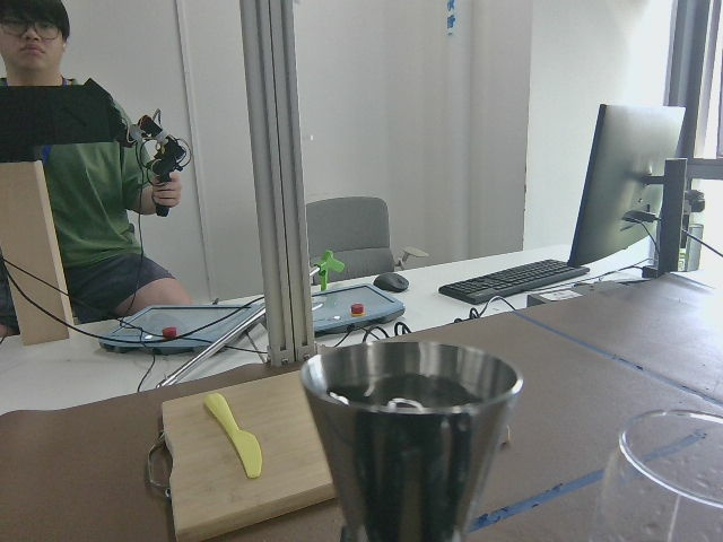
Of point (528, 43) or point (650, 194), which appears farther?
point (528, 43)

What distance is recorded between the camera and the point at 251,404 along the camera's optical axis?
60.8cm

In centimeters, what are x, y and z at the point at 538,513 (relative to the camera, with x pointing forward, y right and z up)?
(44.2, 14.8, -20.2)

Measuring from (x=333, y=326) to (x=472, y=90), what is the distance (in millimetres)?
1914

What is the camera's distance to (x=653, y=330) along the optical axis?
0.809 m

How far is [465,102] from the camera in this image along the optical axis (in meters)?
2.634

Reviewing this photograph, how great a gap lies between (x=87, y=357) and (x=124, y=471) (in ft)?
2.078

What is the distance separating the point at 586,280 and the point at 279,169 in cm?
104.4

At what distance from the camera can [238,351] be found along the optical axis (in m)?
1.036

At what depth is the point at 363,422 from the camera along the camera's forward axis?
0.177 metres

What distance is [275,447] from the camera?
524 mm

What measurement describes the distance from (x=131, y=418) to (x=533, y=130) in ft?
7.290

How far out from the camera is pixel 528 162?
7.941 ft

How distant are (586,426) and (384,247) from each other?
198.4cm

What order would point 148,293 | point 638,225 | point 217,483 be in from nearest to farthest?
1. point 217,483
2. point 638,225
3. point 148,293

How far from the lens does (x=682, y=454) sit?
0.720ft

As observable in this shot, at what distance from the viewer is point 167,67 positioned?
7.692 feet

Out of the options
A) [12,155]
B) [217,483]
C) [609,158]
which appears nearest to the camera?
[217,483]

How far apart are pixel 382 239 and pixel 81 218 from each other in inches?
53.50

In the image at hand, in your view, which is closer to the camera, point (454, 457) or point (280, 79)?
point (454, 457)

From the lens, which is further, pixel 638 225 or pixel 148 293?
pixel 148 293

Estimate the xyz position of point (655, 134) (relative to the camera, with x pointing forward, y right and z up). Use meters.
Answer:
(1.160, 0.650, 0.308)

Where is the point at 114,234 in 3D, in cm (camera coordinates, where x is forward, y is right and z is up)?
(155.3, -73.2, 11.7)
